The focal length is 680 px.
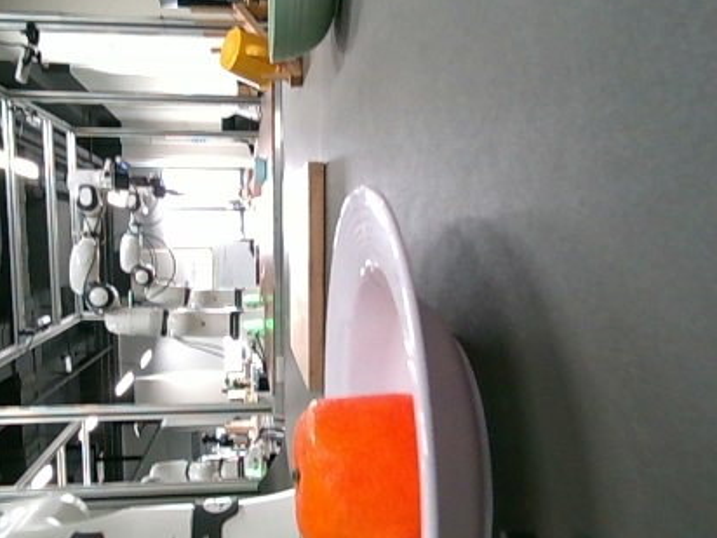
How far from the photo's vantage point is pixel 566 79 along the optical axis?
173 millimetres

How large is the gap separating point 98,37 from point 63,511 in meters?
1.62

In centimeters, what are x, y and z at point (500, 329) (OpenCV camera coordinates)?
(4.5, 2.0, 21.6)

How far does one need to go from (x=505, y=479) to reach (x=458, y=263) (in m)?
0.09

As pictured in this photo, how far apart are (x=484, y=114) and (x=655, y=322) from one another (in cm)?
11.8

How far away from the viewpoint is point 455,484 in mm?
172

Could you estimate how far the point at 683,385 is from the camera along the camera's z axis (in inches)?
4.88

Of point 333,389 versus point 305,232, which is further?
point 305,232

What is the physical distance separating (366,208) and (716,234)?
14.7cm

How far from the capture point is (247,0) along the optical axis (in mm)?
1112

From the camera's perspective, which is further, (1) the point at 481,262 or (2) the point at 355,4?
(2) the point at 355,4

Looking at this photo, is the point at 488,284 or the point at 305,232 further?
the point at 305,232

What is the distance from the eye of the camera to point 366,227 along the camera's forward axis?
0.26 metres

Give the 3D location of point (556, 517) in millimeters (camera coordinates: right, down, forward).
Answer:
(52, 65, 173)

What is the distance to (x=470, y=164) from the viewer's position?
0.24 metres

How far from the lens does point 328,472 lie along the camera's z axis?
235mm

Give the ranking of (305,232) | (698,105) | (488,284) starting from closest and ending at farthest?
(698,105) → (488,284) → (305,232)

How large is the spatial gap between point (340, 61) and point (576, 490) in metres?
0.48

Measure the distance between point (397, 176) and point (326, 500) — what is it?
0.19 m

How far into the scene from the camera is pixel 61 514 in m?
0.77

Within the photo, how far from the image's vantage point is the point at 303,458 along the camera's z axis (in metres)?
0.25

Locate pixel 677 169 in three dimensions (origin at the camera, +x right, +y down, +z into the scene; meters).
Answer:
(0.059, -0.018, 0.128)

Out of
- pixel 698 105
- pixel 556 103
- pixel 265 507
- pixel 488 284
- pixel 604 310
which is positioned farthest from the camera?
pixel 265 507
